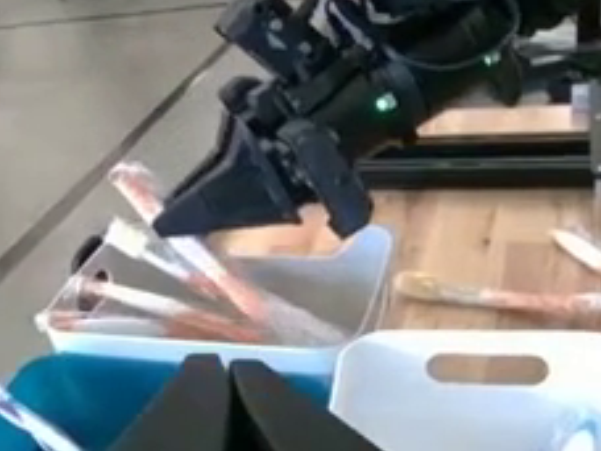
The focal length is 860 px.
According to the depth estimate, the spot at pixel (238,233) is 0.733 m from the camera.
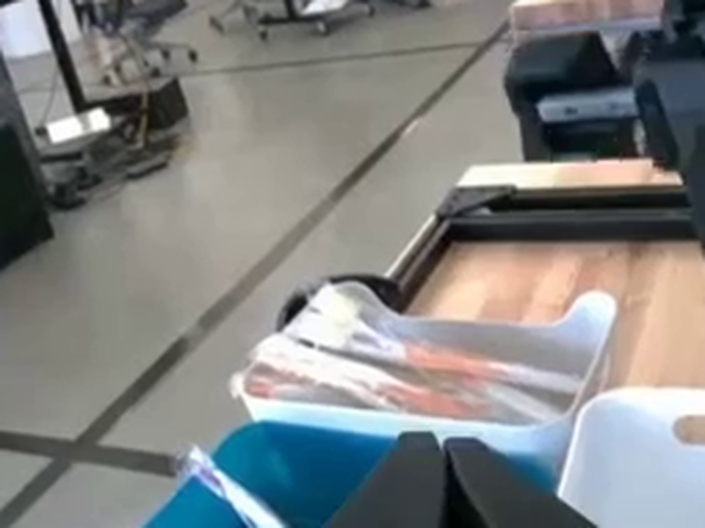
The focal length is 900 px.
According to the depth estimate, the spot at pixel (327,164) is 3.721 m from the camera.
